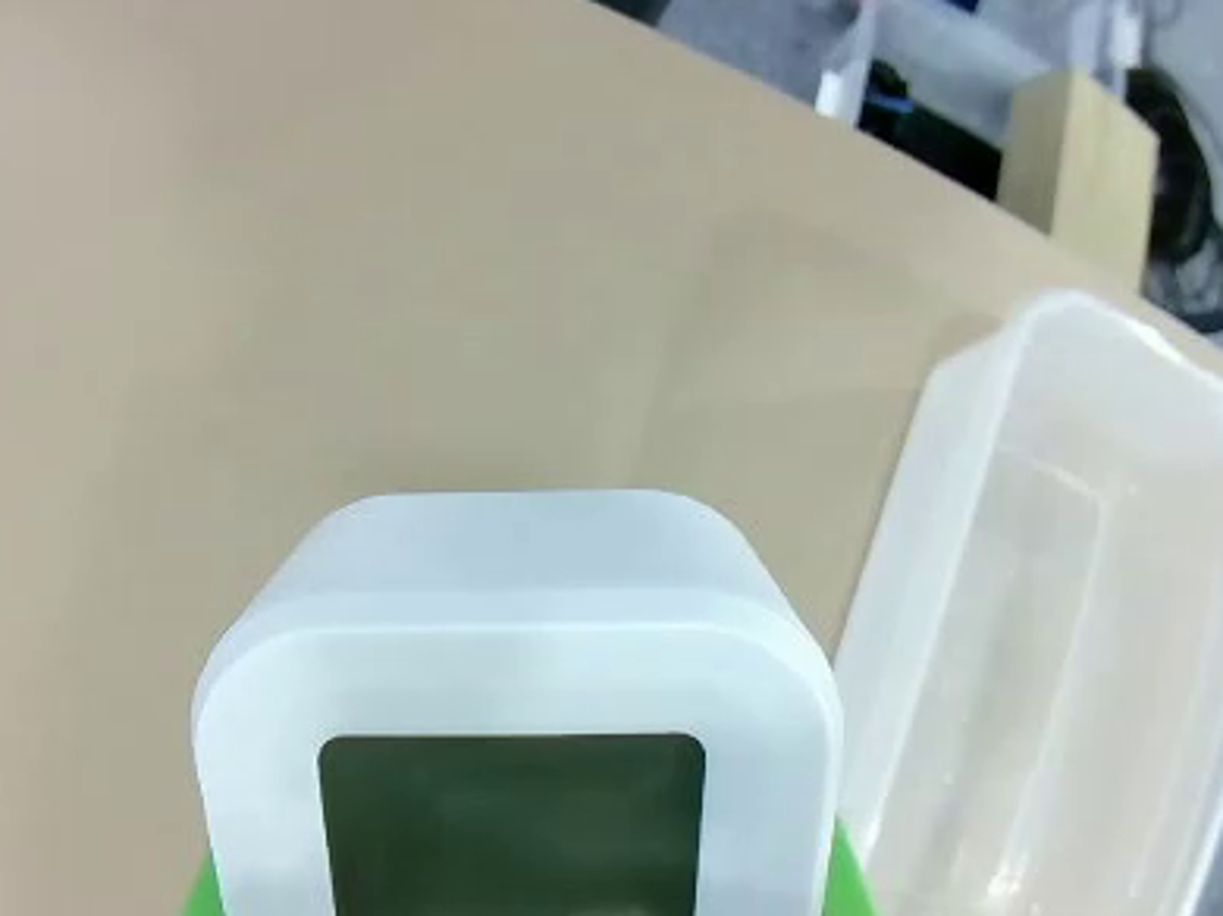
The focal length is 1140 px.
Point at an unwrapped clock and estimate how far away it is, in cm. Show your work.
Pixel: (518, 851)
Opposite edges: (220, 875), (825, 861)
Span in the image = √((825 - 220)² + (875 - 861)²) = 605 px
Physical span ≈ 6.1 cm
Distance = focal length · physical span / span in the image = 1140 · 6.1 / 605 = 11.5 cm
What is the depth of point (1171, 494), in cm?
55.7
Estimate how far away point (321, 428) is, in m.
0.483
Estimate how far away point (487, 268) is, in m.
0.499
